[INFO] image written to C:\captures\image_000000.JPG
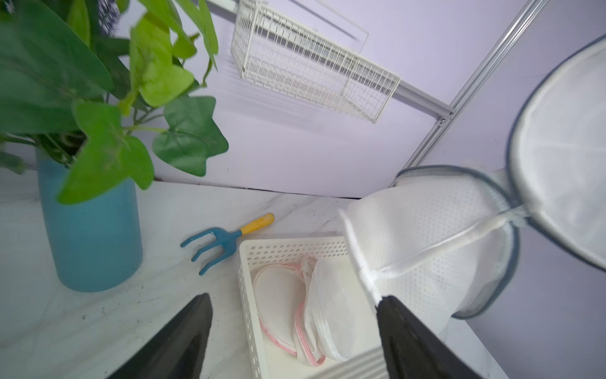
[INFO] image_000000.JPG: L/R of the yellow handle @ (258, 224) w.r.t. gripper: left
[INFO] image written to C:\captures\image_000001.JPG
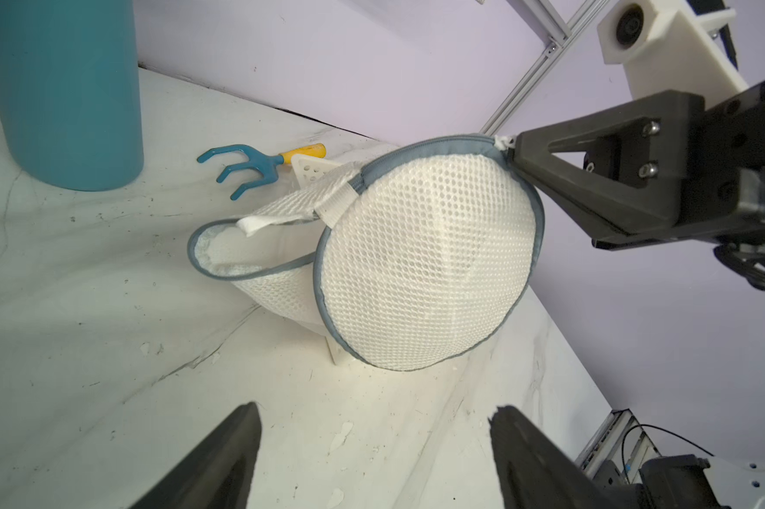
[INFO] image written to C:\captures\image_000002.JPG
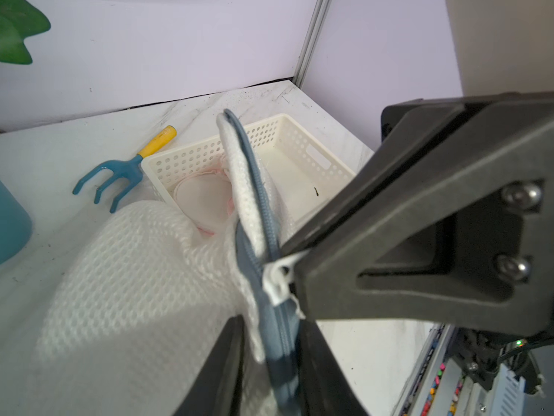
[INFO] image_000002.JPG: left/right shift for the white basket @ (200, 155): 14 cm left
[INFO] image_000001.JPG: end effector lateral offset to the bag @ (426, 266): 3 cm right
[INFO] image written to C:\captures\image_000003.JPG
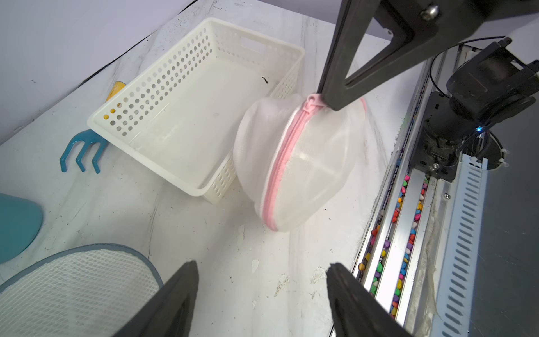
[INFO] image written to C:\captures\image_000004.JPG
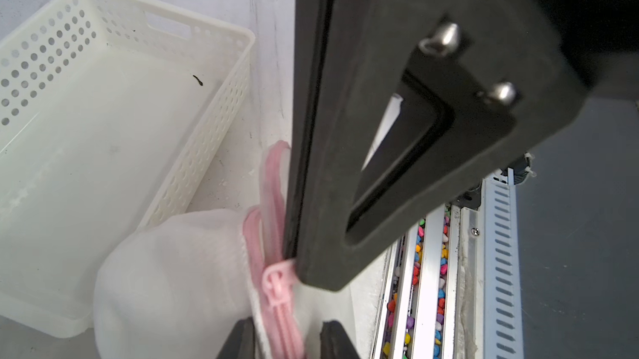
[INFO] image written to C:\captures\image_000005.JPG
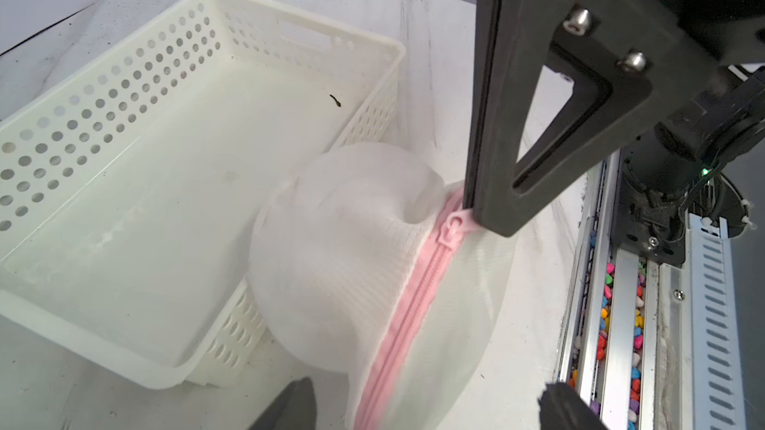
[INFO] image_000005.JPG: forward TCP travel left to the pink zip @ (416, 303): 4 cm
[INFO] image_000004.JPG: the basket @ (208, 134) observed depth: 32 cm
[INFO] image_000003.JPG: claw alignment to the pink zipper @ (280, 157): 1 cm right / 3 cm up
